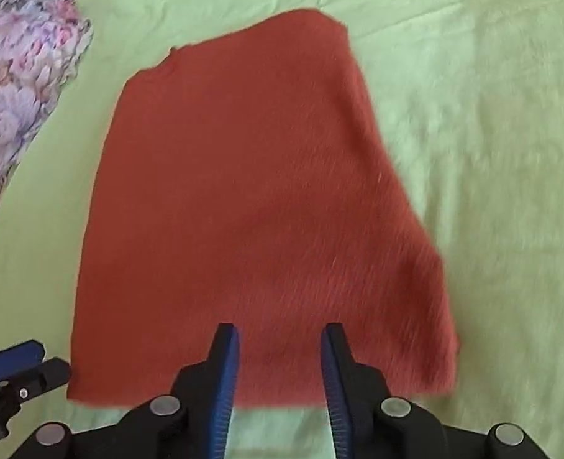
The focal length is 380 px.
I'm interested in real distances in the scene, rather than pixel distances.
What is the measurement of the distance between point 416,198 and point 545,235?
79mm

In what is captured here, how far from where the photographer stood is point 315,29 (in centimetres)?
25.0

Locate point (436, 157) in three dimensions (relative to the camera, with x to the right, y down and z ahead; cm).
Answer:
(9.4, -4.4, 21.7)

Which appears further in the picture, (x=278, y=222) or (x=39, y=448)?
(x=278, y=222)

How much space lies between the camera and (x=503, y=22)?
0.229m

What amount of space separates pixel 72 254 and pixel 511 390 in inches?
14.15

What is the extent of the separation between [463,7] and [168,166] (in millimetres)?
273

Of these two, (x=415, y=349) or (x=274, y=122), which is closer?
(x=415, y=349)

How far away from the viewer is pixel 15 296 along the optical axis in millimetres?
349

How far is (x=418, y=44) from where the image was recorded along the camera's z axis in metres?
0.261

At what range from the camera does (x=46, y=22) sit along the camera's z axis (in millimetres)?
515

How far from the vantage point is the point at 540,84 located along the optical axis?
0.195 metres

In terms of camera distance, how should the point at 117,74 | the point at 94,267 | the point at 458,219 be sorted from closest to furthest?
1. the point at 458,219
2. the point at 94,267
3. the point at 117,74

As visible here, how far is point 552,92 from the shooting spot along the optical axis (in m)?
0.188

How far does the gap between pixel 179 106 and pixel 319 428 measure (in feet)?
0.818

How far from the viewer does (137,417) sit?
2.80 inches

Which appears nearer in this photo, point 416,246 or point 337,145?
point 416,246

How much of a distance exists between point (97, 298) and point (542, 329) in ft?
0.836

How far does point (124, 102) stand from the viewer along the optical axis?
332mm

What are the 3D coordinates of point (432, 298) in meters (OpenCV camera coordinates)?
(0.059, 0.027, 0.141)

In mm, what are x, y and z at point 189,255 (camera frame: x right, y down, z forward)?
(-52, 14, 211)

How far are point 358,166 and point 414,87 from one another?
103 mm

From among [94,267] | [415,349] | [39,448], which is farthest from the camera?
[94,267]
